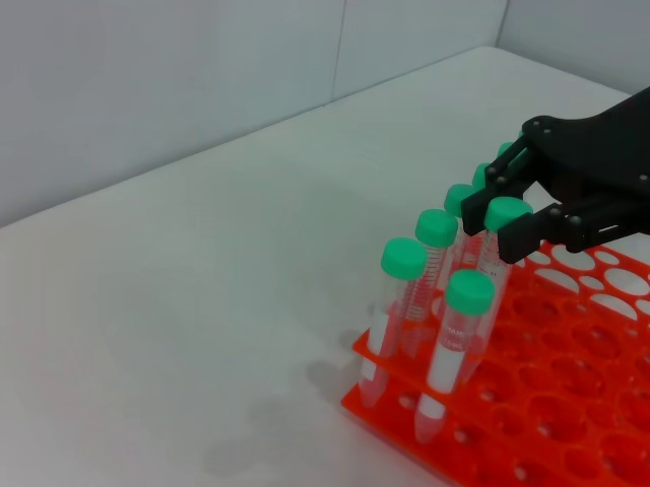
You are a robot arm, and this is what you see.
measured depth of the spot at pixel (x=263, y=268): 0.46 m
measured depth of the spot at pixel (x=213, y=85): 0.56 m
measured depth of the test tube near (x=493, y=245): 0.31 m
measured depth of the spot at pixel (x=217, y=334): 0.40 m
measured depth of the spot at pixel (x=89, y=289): 0.42 m
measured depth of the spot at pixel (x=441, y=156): 0.63 m
